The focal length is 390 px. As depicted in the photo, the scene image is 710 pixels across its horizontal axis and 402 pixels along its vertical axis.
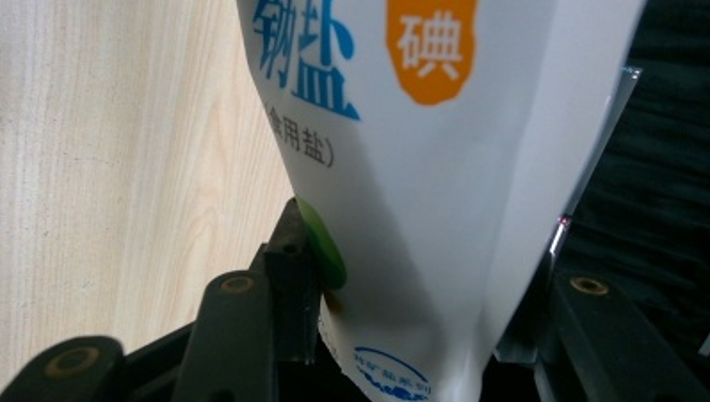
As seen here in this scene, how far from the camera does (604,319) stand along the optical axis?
63mm

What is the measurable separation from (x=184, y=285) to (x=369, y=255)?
0.777ft

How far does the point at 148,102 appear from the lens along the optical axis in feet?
0.63

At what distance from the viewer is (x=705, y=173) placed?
1.75 m

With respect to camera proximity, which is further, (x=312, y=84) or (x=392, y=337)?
(x=392, y=337)

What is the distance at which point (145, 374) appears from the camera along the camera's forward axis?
0.07 m

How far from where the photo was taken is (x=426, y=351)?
0.268 ft

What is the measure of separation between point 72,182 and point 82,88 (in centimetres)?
4.1

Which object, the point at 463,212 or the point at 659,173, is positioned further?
the point at 659,173

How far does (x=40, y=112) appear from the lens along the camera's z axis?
0.483ft

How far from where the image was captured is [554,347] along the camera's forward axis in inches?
2.89

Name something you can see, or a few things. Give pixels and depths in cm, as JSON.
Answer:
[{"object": "bag", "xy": [426, 162], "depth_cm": 6.1}]

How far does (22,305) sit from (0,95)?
0.299ft

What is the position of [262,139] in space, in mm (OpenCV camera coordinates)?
(-72, -48, 300)

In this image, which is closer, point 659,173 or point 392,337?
point 392,337

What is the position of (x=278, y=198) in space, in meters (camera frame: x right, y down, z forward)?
(-0.071, -0.003, 0.362)

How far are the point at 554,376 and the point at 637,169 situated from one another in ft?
7.11

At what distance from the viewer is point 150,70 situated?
0.608ft
